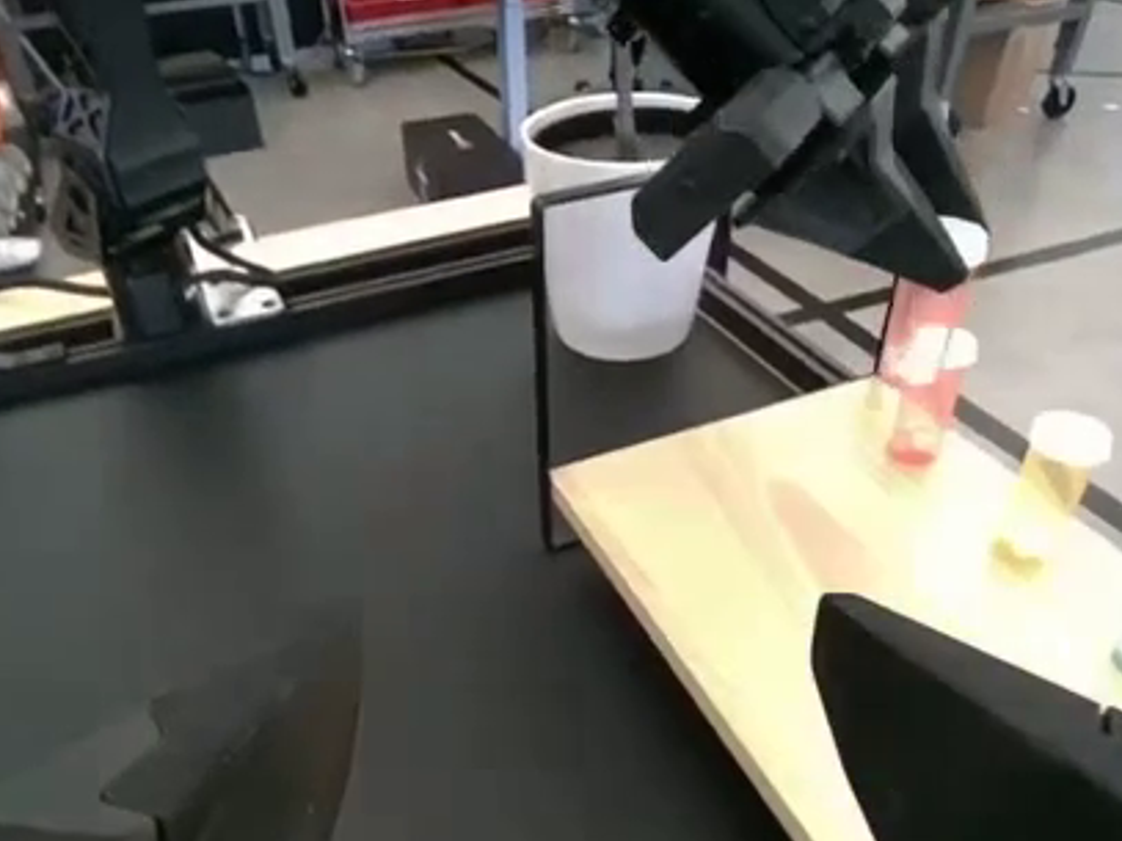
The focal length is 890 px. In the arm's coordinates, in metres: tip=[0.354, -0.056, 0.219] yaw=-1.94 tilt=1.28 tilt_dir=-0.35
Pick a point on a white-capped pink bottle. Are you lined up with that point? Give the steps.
White-capped pink bottle: pixel (927, 362)
Spot straight below the gripper: below the picture
Gap right in the picture ≈ 0.170 m
Gap up in the picture ≈ 0.271 m
Picture right, in the arm's axes = (cos(yaw), sin(yaw)) = (cos(-1.94), sin(-1.94)) = (-0.361, -0.933)
Picture up, in the arm's axes = (-sin(yaw), cos(yaw)) = (0.933, -0.361)
Move = gap right · picture right + gap up · picture up = 0.170 · (-0.361, -0.933) + 0.271 · (0.933, -0.361) = (0.191, -0.256) m
Goal = tip + move = (0.354, -0.056) + (0.191, -0.256) = (0.545, -0.312) m
Length of the move = √(0.191² + (-0.256)²) = 0.319 m
Lined up (within 0.02 m)? 0.319 ≥ 0.02, so no
